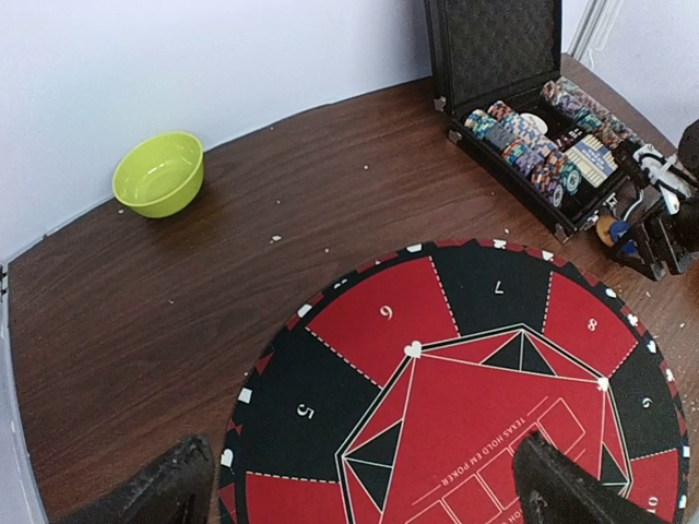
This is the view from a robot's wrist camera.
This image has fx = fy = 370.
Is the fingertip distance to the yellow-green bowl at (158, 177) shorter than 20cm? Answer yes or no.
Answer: no
